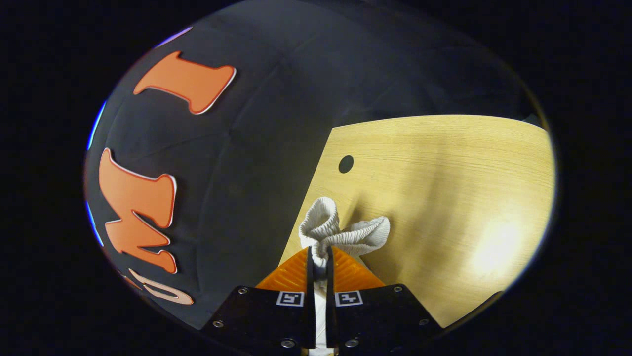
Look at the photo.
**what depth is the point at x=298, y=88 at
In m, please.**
0.431 m

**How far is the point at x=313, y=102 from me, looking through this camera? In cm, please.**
48.0 cm

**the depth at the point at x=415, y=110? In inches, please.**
20.3 in

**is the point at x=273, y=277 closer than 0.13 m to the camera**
Yes

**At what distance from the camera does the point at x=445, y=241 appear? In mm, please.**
157 mm

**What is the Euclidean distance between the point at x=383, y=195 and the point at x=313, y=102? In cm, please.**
41.3 cm

